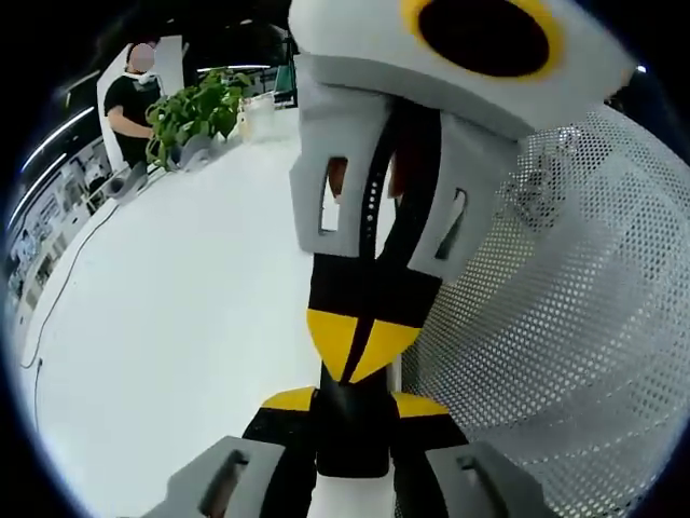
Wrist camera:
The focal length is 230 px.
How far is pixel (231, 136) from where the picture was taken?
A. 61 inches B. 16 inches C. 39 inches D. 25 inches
D
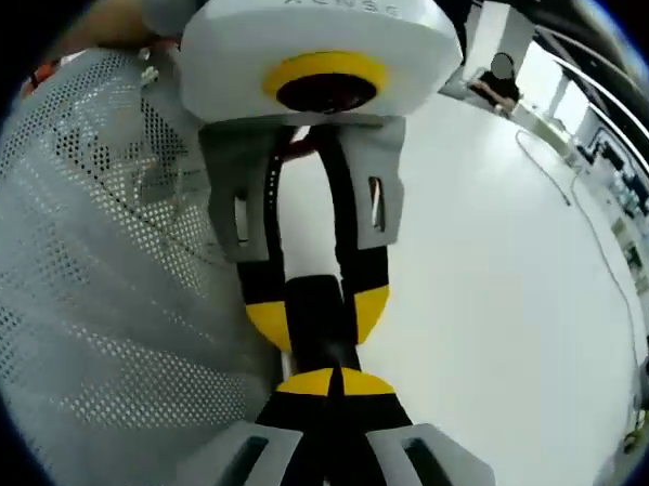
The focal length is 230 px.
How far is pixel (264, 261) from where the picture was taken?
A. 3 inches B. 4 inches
B
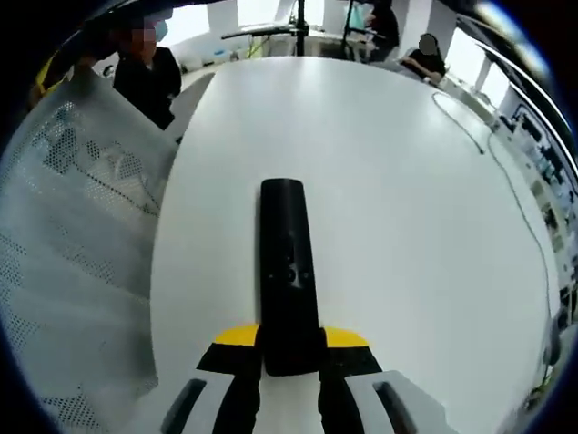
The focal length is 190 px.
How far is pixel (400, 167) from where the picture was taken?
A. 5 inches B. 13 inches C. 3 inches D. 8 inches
D
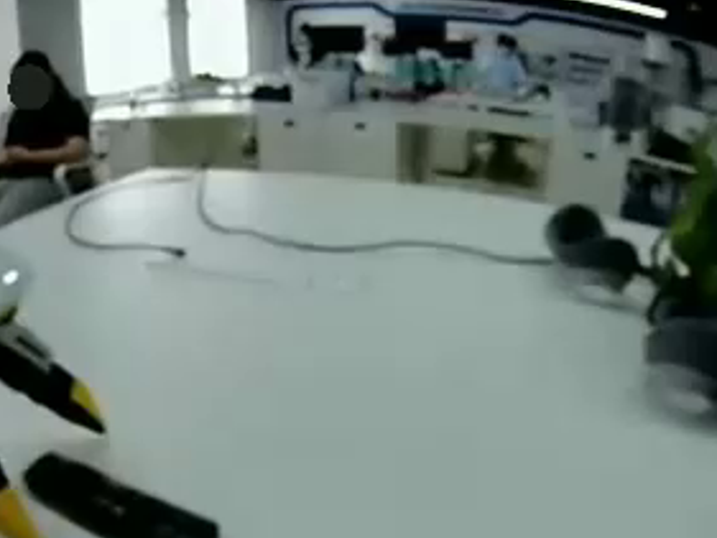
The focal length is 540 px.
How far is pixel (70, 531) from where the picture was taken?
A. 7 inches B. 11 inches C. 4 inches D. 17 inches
B
